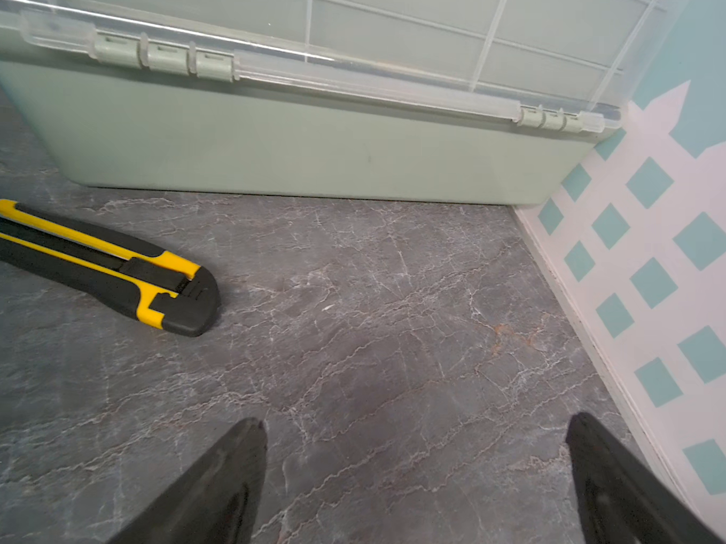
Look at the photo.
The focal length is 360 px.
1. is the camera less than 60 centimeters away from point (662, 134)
yep
